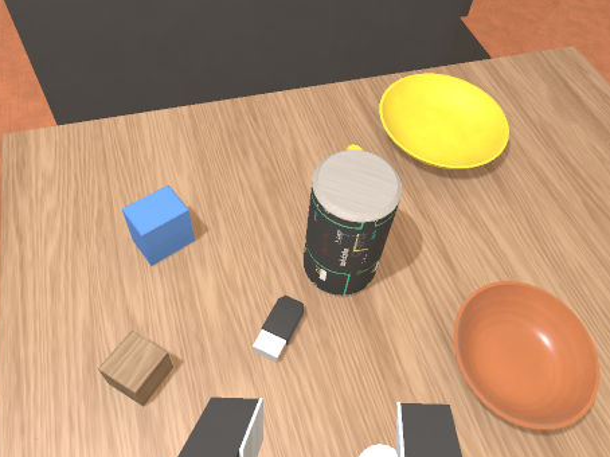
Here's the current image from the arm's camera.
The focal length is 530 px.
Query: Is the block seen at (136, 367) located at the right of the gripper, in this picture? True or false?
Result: False.
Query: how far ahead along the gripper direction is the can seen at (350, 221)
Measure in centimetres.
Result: Along the gripper's pointing direction, the can seen at (350, 221) lies ahead of the fingertips by 23.8cm.
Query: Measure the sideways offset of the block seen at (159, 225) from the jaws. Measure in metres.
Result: To line the gripper up with the block seen at (159, 225), it needs to move 0.161m to the left.
